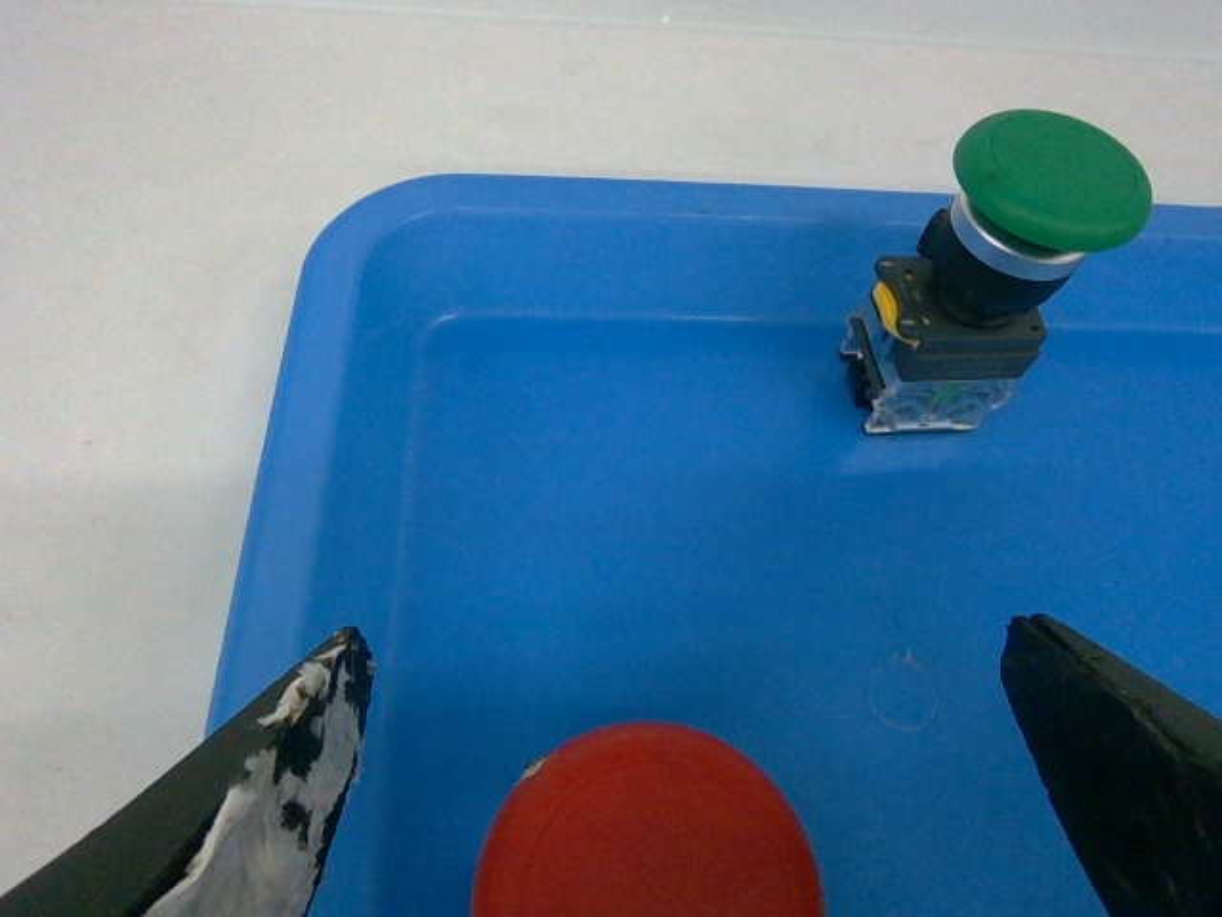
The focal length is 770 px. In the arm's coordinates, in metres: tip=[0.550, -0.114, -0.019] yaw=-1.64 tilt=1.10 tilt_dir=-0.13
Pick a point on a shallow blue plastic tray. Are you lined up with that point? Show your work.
Shallow blue plastic tray: at (575, 478)
Going straight down, the gripper lands at: (640, 752)
Offset right in the image ~ -0.014 m
Offset up in the image ~ 0.063 m
Image right, in the arm's axes = (cos(yaw), sin(yaw)) = (cos(-1.64), sin(-1.64)) = (-0.069, -0.998)
Image up, in the arm's axes = (-sin(yaw), cos(yaw)) = (0.998, -0.069)
Move = offset right * image right + offset up * image up = -0.014 * (-0.069, -0.998) + 0.063 * (0.998, -0.069) = (0.064, 0.010) m
New position = tip + move = (0.550, -0.114) + (0.064, 0.010) = (0.614, -0.104) m
Length of the move = sqrt(0.064**2 + 0.010**2) = 0.065 m
Lined up (within 0.02 m)? 0.065 >= 0.02, so no
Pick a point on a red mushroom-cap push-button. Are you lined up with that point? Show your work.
Red mushroom-cap push-button: at (646, 824)
Going straight down, the gripper lands at: (640, 752)
Offset right in the image ~ -0.008 m
Offset up in the image ~ -0.024 m
Image right, in the arm's axes = (cos(yaw), sin(yaw)) = (cos(-1.64), sin(-1.64)) = (-0.069, -0.998)
Image up, in the arm's axes = (-sin(yaw), cos(yaw)) = (0.998, -0.069)
Move = offset right * image right + offset up * image up = -0.008 * (-0.069, -0.998) + (-0.024) * (0.998, -0.069) = (-0.023, 0.010) m
New position = tip + move = (0.550, -0.114) + (-0.023, 0.010) = (0.527, -0.104) m
Length of the move = sqrt((-0.023)**2 + 0.010**2) = 0.025 m
Lined up (within 0.02 m)? 0.025 >= 0.02, so no
